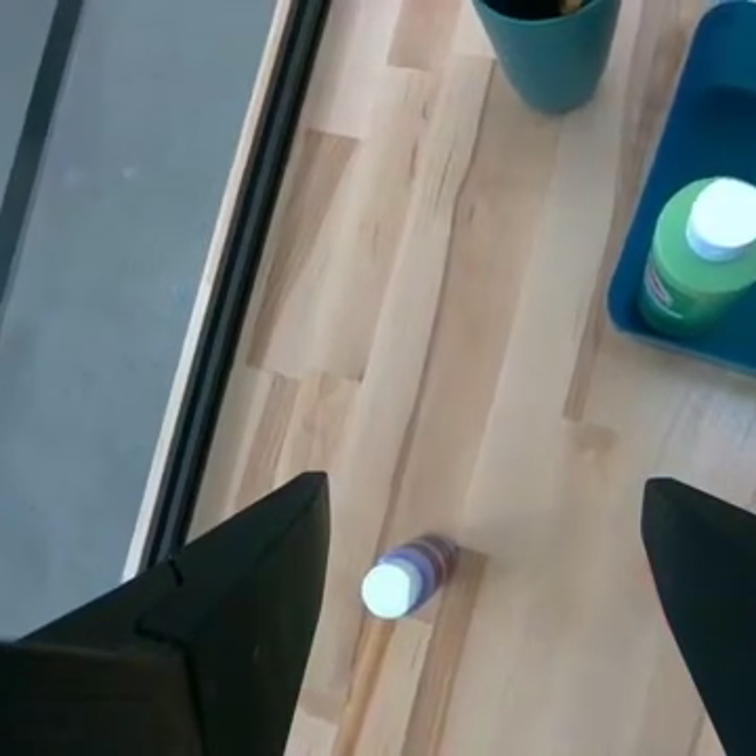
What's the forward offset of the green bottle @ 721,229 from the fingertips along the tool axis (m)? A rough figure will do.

That'd be 0.16 metres.

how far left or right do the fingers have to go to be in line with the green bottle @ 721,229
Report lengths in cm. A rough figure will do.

It comes to 10 centimetres right.

